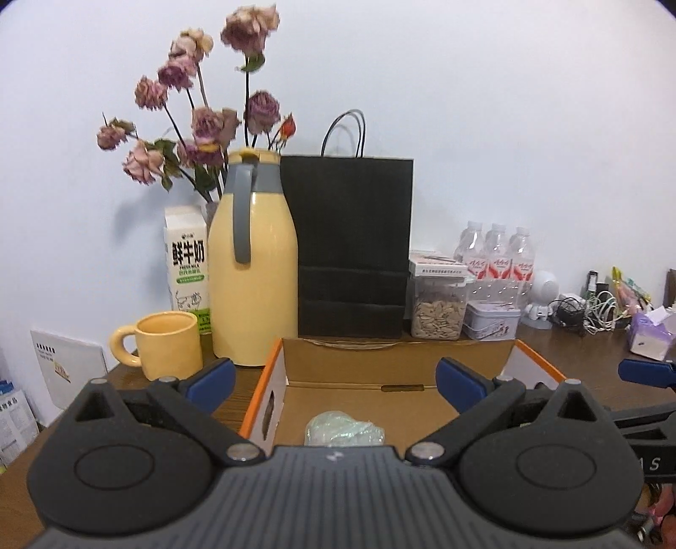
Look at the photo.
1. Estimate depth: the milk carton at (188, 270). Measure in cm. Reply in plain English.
Relative to the camera, the milk carton at (188, 270) sits at a depth of 50.2 cm.
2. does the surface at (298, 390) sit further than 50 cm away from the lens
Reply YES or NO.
NO.
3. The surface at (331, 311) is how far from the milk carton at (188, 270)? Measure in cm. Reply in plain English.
Straight-line distance, the milk carton at (188, 270) to the surface at (331, 311): 26.5 cm.
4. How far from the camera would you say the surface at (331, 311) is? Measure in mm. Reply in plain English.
Looking through the camera, the surface at (331, 311) is about 569 mm away.
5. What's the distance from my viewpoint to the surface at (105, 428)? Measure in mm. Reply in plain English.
The estimated depth of the surface at (105, 428) from the camera is 55 mm.
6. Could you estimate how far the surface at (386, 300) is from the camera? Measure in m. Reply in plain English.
The camera is separated from the surface at (386, 300) by 0.562 m.
